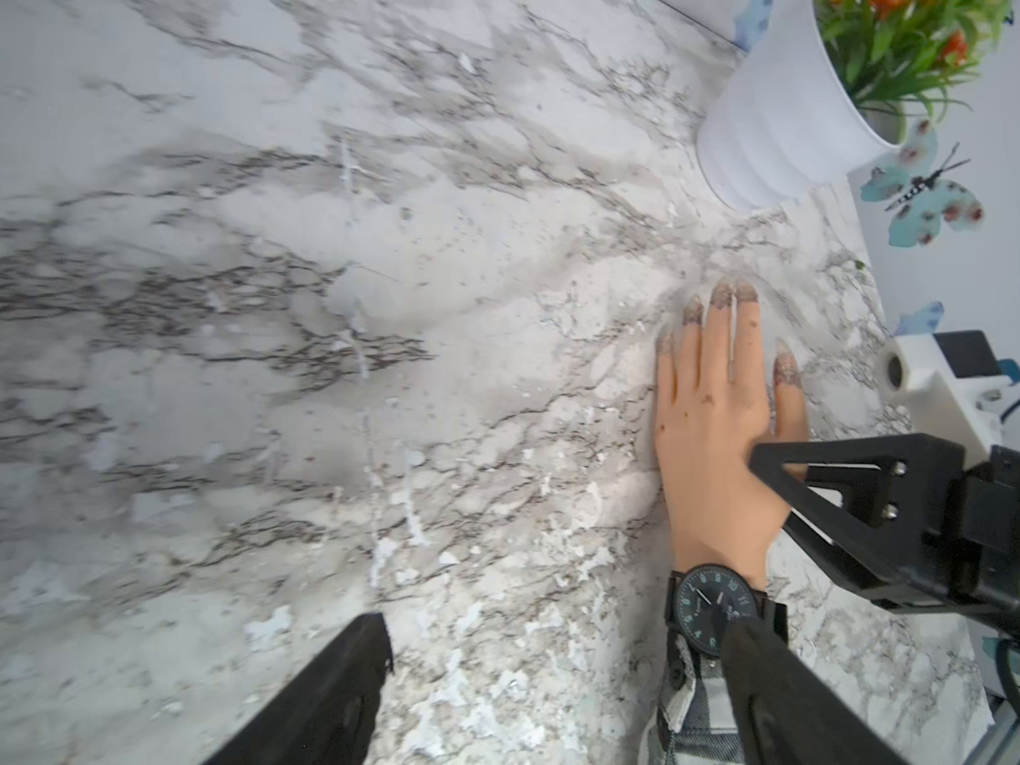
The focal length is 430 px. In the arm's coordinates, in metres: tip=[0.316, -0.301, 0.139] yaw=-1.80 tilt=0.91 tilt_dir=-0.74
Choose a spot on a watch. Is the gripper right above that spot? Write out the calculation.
Watch: pixel (710, 596)
Where the gripper would land: (408, 578)
Offset right in the picture ≈ 0.137 m
Offset up in the picture ≈ -0.011 m
Picture right, in the arm's axes = (cos(yaw), sin(yaw)) = (cos(-1.80), sin(-1.80)) = (-0.227, -0.974)
Picture up, in the arm's axes = (-sin(yaw), cos(yaw)) = (0.974, -0.227)
Move = offset right × picture right + offset up × picture up = 0.137 × (-0.227, -0.974) + (-0.011) × (0.974, -0.227) = (-0.042, -0.131) m
New position = tip + move = (0.316, -0.301) + (-0.042, -0.131) = (0.274, -0.432) m
Length of the move = √((-0.042)² + (-0.131)²) = 0.138 m
Lined up (within 0.02 m)? 0.138 ≥ 0.02, so no
